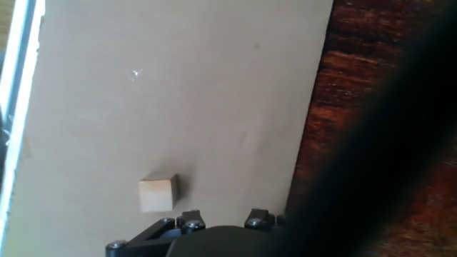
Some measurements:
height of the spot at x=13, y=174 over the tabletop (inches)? 0.0 inches
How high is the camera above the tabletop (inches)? 13.5 inches
